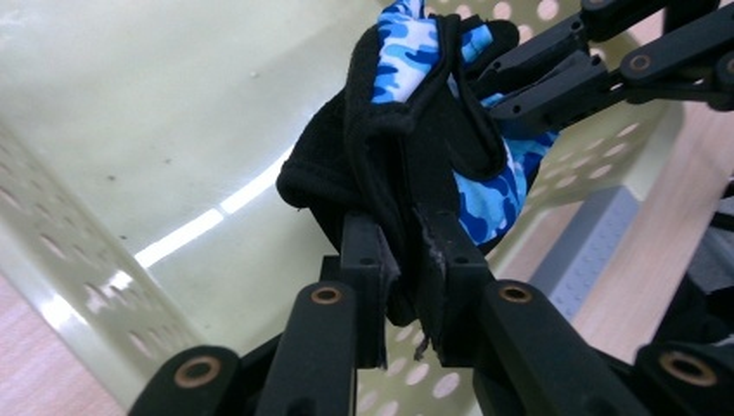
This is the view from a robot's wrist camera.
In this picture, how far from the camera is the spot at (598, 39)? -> 13.3 cm
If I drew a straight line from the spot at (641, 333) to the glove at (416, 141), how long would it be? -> 21.5 cm
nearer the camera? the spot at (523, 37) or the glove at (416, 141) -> The glove at (416, 141)
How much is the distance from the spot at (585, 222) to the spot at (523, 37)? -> 10.5 cm
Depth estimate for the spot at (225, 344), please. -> 15.0 cm
